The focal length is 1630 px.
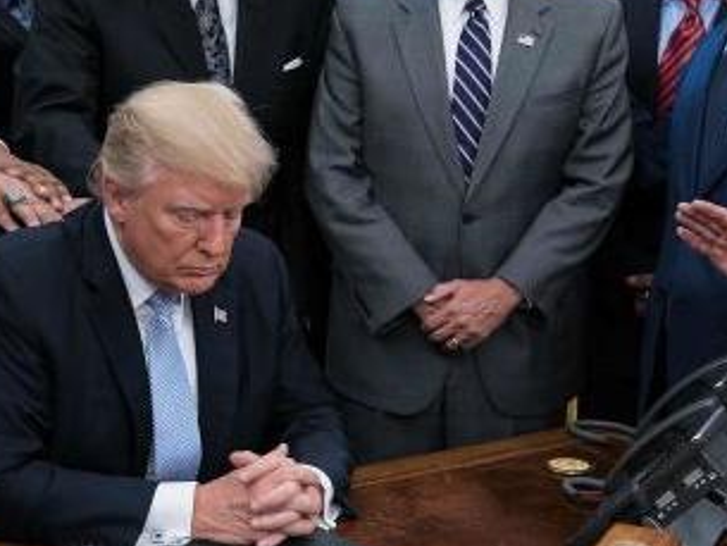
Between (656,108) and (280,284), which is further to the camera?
(656,108)

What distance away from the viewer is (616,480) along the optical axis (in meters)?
2.44

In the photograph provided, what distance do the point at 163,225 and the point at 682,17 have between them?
1.87 metres

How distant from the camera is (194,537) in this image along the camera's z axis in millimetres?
2270

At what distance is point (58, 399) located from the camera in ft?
8.12

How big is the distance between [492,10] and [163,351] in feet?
3.94

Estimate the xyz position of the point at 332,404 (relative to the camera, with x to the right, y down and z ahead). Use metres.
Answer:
(-0.05, 0.22, 2.76)

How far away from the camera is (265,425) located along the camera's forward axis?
2.71m

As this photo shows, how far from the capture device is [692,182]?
10.9ft

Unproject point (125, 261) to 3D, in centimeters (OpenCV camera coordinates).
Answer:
(-37, -2, 253)

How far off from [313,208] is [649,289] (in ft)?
2.47

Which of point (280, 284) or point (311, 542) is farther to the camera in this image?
point (280, 284)

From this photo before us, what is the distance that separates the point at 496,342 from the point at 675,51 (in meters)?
1.01

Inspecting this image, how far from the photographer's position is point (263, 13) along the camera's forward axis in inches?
131

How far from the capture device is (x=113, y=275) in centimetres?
251

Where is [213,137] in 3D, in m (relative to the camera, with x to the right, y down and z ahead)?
(-0.22, -0.20, 2.43)

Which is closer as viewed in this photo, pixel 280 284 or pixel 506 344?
pixel 280 284

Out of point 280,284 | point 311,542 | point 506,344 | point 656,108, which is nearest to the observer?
point 311,542

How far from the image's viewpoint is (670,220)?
135 inches

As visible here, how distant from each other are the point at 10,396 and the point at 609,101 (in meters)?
1.50

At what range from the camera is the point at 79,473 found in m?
2.32

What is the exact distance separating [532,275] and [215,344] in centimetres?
88

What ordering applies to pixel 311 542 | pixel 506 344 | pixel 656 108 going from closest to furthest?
pixel 311 542, pixel 506 344, pixel 656 108
